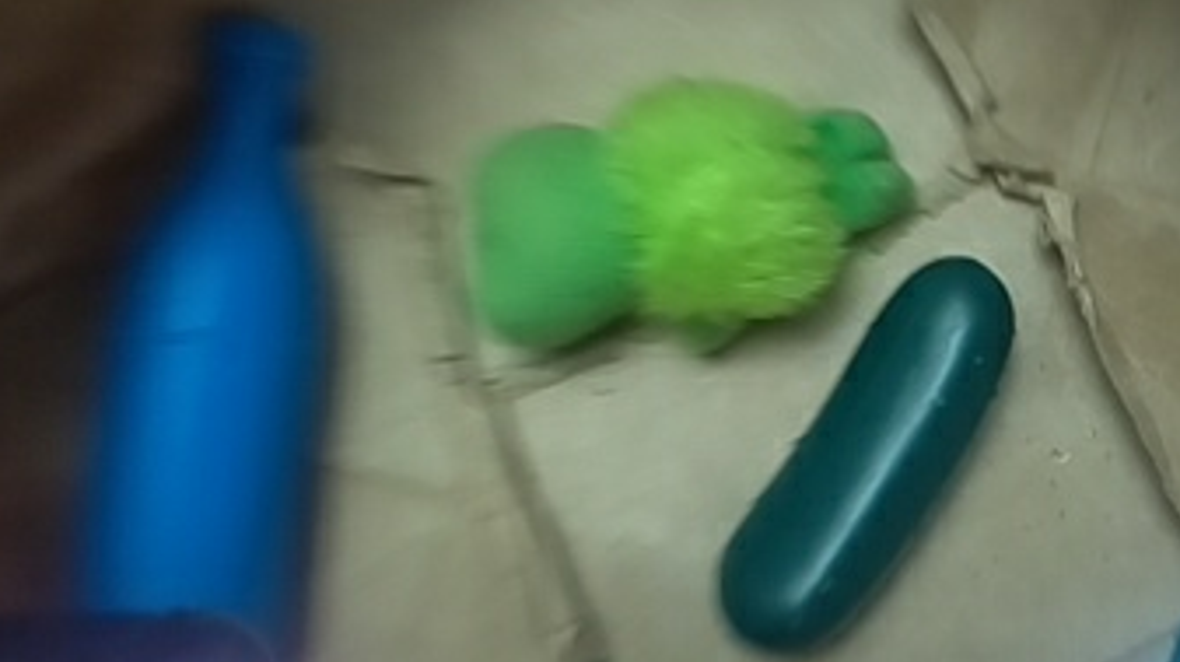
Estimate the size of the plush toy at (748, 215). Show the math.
Actual size: about 7.3 cm
Edge pixels: (474, 215), (898, 215)
Size in pixels = 898 - 474 = 424 px
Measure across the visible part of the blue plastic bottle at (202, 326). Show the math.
Actual size: about 3.4 cm
Edge pixels: (118, 317), (326, 340)
Size in pixels = sqrt((326 - 118)^2 + (340 - 317)^2) = 209 px
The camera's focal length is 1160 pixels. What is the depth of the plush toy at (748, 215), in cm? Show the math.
Depth = focal length * actual size / size in pixels = 1160 * 7.3 / 424 = 20.0 cm
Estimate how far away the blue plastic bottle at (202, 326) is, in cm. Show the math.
Depth = focal length * actual size / size in pixels = 1160 * 3.4 / 209 = 18.9 cm
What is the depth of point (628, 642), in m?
0.201
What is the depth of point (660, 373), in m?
0.210
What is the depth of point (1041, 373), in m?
0.204
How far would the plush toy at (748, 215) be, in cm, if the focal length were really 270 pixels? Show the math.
Depth = focal length * actual size / size in pixels = 270 * 7.3 / 424 = 4.6 cm
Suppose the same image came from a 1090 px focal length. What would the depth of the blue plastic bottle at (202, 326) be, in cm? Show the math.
Depth = focal length * actual size / size in pixels = 1090 * 3.4 / 209 = 17.7 cm
